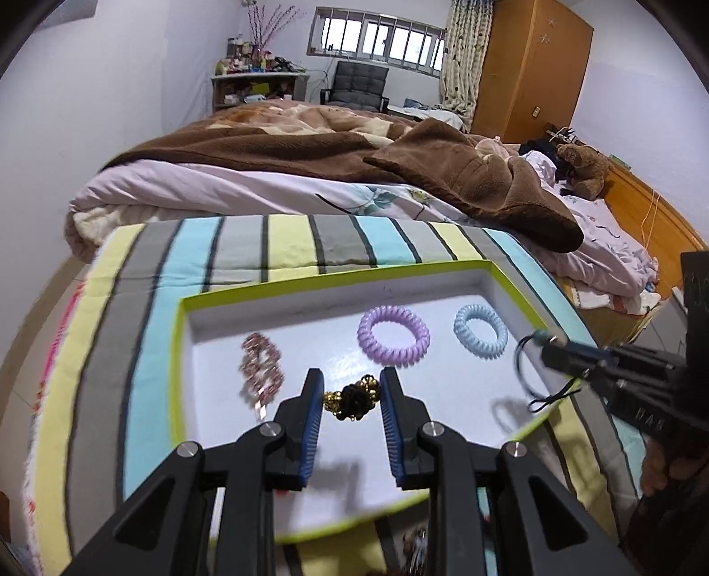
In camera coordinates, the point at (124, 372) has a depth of 140 millimetres.
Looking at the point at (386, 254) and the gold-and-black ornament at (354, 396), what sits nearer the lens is the gold-and-black ornament at (354, 396).
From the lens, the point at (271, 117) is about 780 millimetres away.
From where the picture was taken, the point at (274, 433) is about 68 millimetres away.
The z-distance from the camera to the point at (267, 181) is 445 millimetres.
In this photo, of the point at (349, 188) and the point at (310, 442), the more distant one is the point at (349, 188).
